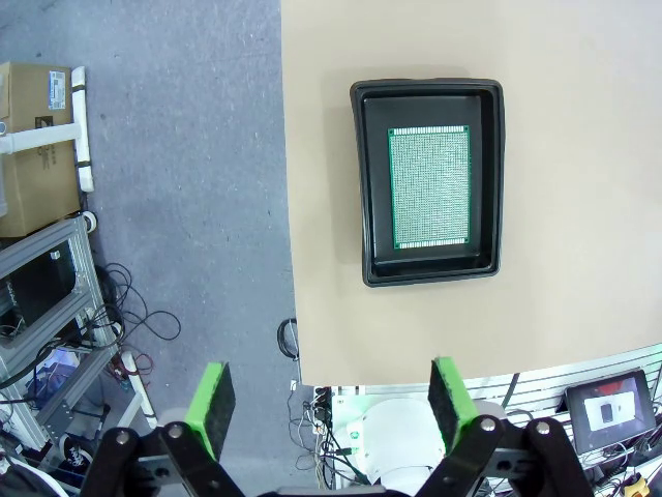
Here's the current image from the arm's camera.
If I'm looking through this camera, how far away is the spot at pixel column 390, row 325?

16.2 inches

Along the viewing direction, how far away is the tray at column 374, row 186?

13.9 inches

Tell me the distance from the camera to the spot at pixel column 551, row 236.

14.5 inches

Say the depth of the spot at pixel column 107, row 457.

2.9 inches

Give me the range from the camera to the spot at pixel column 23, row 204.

36.0 inches

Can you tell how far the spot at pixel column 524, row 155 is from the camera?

13.4 inches

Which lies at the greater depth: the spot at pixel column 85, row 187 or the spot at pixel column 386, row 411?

the spot at pixel column 85, row 187

